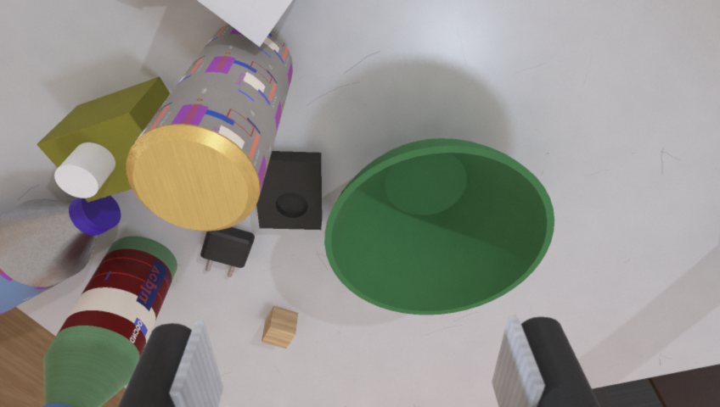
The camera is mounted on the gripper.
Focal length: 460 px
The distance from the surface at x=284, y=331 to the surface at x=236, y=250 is 98 mm.
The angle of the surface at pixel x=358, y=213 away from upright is 33°.
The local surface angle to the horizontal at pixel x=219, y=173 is 0°.
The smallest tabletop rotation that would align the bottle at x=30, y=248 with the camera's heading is 60°.
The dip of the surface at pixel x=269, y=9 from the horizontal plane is 0°.
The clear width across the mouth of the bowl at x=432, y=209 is 136 mm.
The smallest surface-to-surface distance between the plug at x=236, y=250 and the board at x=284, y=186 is 17 mm.
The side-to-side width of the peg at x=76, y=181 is 23 mm.
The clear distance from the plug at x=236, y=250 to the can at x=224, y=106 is 113 mm.
